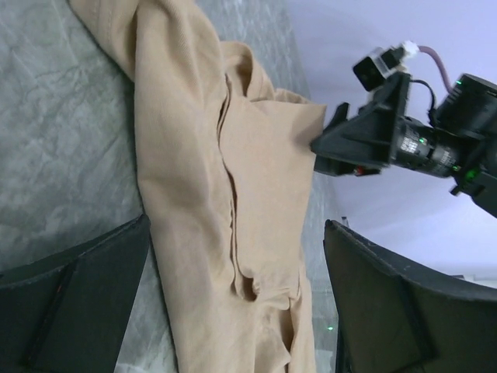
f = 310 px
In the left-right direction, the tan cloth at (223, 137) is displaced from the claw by 1.4 centimetres to the left.
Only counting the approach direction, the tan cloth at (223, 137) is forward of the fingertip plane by 9.9 centimetres.
